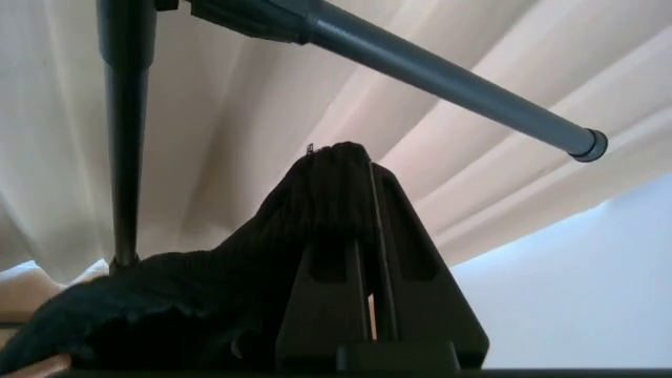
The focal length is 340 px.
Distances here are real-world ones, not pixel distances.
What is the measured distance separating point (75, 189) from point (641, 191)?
120.1 cm

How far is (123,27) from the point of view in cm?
14.5

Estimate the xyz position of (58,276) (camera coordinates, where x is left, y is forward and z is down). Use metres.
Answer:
(0.782, 0.967, 0.253)

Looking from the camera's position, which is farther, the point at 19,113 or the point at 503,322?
the point at 503,322

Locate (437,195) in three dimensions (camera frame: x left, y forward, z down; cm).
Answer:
(-24.8, 78.6, 1.7)

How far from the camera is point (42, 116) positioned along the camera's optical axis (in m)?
0.489

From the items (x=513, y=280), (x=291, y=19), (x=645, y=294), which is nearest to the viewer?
(x=291, y=19)

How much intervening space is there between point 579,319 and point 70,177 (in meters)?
1.148

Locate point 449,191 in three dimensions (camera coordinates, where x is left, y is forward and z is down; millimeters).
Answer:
(-273, 774, 7)

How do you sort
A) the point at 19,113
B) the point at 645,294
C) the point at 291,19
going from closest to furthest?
1. the point at 291,19
2. the point at 19,113
3. the point at 645,294

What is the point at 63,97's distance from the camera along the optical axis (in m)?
0.464

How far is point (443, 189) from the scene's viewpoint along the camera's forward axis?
76.2cm

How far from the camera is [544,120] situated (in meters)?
0.217

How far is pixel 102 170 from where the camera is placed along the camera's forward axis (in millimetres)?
664

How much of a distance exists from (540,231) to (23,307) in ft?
4.579

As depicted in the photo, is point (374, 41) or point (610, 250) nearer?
point (374, 41)

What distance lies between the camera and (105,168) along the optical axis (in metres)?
0.658

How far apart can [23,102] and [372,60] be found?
527 mm

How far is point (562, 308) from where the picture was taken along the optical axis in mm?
821

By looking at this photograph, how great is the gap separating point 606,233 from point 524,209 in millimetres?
174

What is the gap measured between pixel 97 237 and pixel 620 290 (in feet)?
4.257

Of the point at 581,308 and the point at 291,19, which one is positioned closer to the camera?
the point at 291,19

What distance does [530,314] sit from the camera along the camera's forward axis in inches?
34.82
